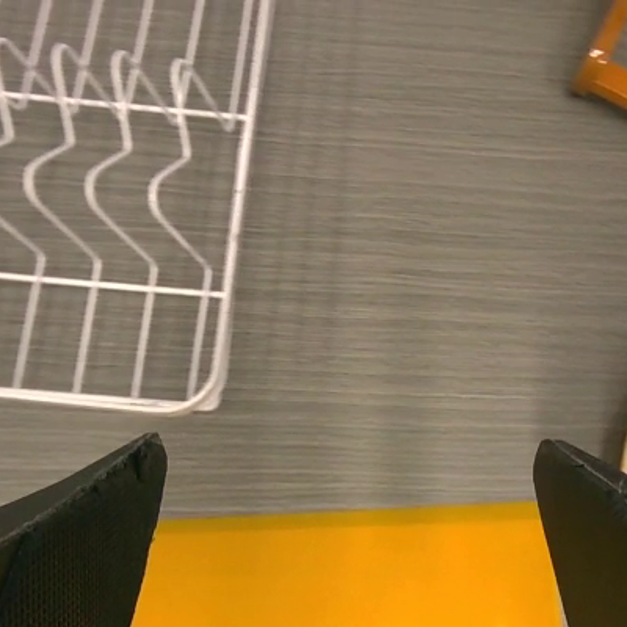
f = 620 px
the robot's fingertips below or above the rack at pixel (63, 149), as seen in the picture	below
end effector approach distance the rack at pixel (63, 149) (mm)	260
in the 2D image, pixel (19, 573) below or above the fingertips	below
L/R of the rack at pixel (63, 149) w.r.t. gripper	left
